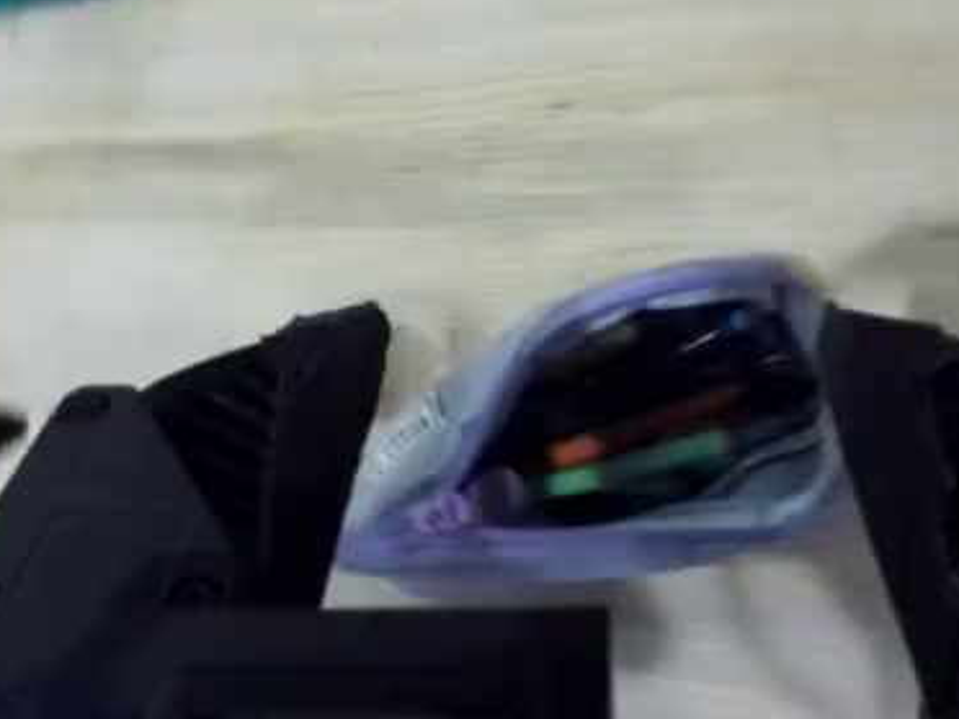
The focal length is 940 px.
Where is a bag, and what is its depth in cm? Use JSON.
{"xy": [617, 454], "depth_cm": 35.9}
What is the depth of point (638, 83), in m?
0.408
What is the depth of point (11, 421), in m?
0.231
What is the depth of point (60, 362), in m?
0.496
